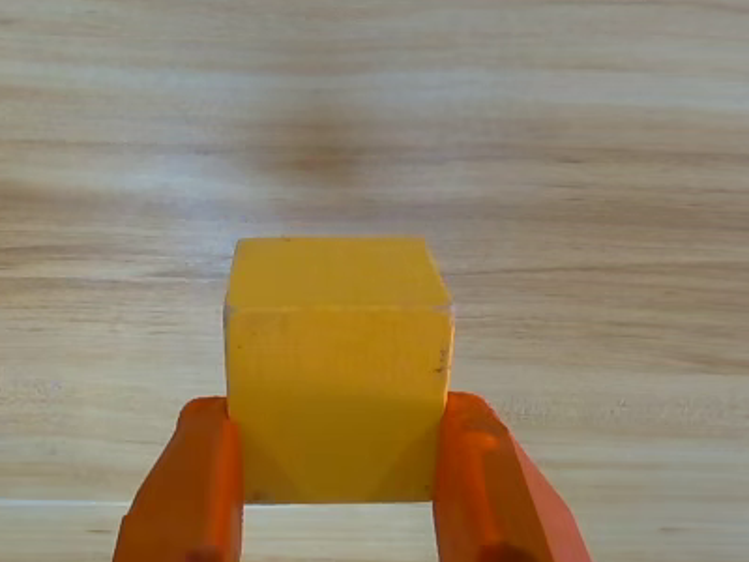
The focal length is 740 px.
What's the grasp width for the yellow cube at x=336, y=319, in centimetres? Roughly is fine. Leave out the unit.
4
So how far away from us is the yellow cube at x=336, y=319 in this picture, in centimetres? Roughly is fine. Leave out the unit.
13
